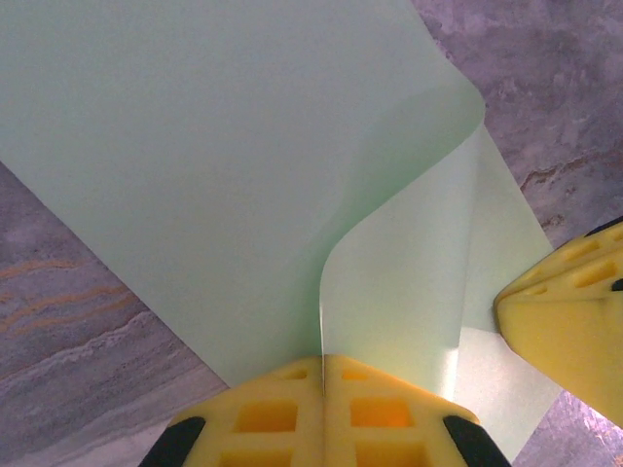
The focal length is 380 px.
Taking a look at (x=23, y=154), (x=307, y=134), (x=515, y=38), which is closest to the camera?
(x=23, y=154)

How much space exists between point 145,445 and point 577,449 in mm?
144

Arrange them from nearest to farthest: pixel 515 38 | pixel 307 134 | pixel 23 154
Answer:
pixel 23 154
pixel 307 134
pixel 515 38

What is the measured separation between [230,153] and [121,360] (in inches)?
1.98

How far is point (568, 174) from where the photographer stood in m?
0.126

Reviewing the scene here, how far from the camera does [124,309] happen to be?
0.262ft

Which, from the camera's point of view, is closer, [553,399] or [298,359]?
[298,359]

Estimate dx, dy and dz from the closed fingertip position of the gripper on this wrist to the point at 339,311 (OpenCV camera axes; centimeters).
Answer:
(0.5, -1.5, 0.4)

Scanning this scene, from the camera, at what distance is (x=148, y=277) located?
0.081 metres

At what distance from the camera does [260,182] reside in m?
0.089

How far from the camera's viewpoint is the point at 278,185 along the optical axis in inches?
3.56

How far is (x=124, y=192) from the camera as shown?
0.258 feet

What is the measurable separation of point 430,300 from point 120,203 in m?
0.082

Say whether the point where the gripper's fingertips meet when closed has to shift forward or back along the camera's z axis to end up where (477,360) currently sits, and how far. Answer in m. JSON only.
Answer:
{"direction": "forward", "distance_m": 0.023}

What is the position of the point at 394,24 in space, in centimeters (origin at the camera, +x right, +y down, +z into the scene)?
(2.1, -5.5, 9.9)

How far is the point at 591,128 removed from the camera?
0.423ft

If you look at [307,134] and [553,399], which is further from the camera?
[553,399]

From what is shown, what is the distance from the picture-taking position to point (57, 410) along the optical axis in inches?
3.00

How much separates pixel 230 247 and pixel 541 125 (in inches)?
4.11

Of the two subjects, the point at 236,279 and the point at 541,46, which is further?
the point at 541,46

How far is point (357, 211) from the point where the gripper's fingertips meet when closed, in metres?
0.042

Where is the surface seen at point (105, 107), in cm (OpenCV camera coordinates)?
(-4.3, -2.6, 7.6)

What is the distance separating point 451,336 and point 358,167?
5.6 centimetres

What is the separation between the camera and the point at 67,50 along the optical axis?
0.074m

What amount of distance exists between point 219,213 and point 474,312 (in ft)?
0.263

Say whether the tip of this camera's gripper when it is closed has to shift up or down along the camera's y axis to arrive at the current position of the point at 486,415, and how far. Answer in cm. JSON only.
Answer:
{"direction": "down", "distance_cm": 2.2}

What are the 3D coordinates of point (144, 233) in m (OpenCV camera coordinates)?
(-0.036, 0.000, 0.080)
